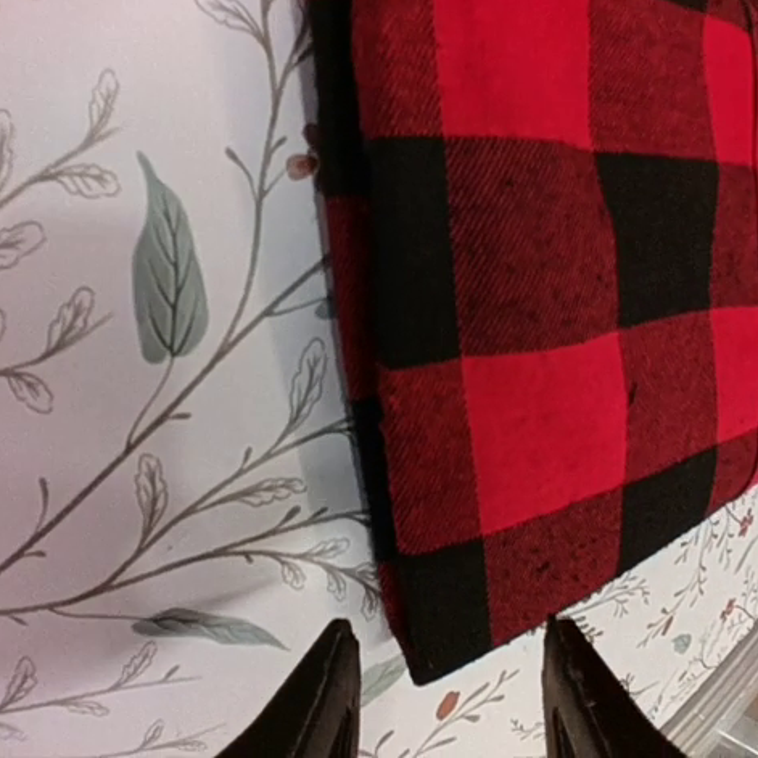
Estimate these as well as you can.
Operator: Tell me how far the end effector's fingertips are from the cloth at pixel column 586, row 259. Give it in cm.
Robot: roughly 8.0 cm
